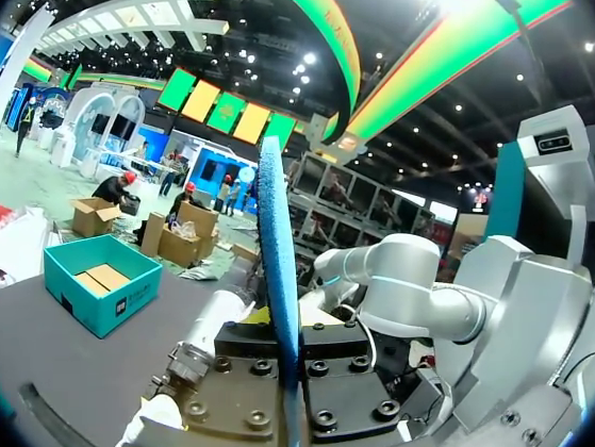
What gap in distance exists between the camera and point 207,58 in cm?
518.9

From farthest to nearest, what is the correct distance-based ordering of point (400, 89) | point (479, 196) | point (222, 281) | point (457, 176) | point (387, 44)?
point (457, 176)
point (479, 196)
point (400, 89)
point (387, 44)
point (222, 281)

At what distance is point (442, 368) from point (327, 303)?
0.41 metres

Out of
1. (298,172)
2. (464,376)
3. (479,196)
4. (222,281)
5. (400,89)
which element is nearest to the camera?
(464,376)

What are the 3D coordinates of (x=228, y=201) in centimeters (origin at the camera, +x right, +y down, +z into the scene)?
(-215.5, -67.4, 678.0)

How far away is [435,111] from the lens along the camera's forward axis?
4680mm

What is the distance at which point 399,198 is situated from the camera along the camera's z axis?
2.37 metres

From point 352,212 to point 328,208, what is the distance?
0.27 meters

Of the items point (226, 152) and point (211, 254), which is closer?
point (211, 254)

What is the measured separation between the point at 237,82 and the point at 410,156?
21.536 ft

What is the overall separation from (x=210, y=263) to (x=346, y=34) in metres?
5.00

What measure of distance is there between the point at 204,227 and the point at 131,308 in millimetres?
2568

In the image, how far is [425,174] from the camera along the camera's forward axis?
22.599ft

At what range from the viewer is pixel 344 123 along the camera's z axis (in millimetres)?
5978

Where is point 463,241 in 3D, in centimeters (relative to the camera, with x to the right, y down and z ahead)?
(523.3, 58.1, 569.9)

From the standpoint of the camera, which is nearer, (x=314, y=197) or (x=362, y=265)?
(x=362, y=265)

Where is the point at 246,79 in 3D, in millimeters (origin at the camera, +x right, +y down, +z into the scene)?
(-1732, -4812, 6296)

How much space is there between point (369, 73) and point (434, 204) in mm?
4694

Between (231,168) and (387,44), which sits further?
(231,168)

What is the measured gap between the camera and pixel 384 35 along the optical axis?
3208 millimetres

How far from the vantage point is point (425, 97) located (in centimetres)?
383.5

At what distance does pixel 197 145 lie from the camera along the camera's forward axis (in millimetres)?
6601

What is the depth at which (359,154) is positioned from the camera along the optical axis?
23.683 feet
